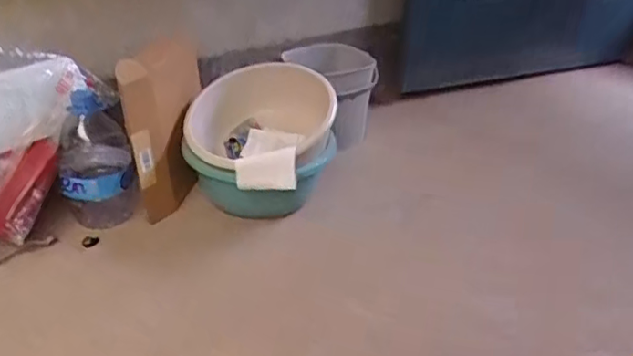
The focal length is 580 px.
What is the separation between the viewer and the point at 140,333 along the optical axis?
3.386 feet

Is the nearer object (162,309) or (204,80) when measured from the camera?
(162,309)

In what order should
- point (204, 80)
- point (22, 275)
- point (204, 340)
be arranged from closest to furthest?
point (204, 340), point (22, 275), point (204, 80)

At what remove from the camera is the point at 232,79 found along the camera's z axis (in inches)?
51.73

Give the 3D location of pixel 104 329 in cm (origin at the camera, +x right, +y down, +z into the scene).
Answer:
(-38.4, 27.5, 105.5)

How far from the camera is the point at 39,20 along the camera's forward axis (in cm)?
132.4

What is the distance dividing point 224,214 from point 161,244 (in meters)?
0.152

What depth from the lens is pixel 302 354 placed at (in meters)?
1.033

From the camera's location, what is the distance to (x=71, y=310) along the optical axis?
1084mm

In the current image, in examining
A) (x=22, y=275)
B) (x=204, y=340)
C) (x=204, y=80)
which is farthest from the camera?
(x=204, y=80)

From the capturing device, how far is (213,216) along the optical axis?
131.2 cm

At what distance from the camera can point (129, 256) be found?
1.256 m

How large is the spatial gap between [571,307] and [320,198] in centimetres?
82.3

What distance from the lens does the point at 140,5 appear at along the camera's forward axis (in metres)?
1.263

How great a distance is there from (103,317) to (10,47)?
59.0 centimetres

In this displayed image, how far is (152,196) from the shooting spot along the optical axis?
1295mm

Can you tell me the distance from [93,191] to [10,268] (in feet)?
0.725

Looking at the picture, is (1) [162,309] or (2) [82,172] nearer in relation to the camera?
(1) [162,309]

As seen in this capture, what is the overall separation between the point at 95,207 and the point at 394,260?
811 millimetres

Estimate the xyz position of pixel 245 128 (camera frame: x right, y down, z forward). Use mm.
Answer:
(-166, -117, 1366)

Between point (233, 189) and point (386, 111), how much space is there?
758mm

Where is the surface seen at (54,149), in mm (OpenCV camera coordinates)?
(-555, -61, 1234)

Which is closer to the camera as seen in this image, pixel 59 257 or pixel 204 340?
pixel 204 340
